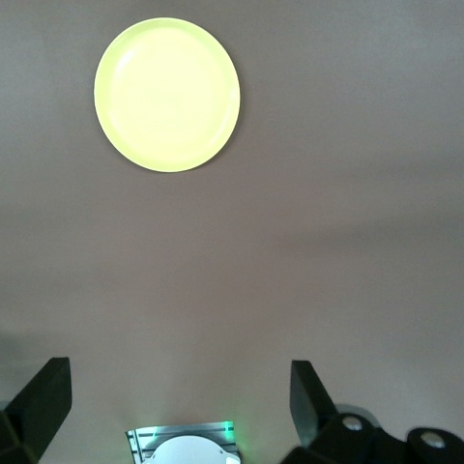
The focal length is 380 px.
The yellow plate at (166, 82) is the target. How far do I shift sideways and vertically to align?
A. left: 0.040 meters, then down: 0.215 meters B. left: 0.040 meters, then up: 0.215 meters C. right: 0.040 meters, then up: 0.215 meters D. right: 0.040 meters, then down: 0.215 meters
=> B
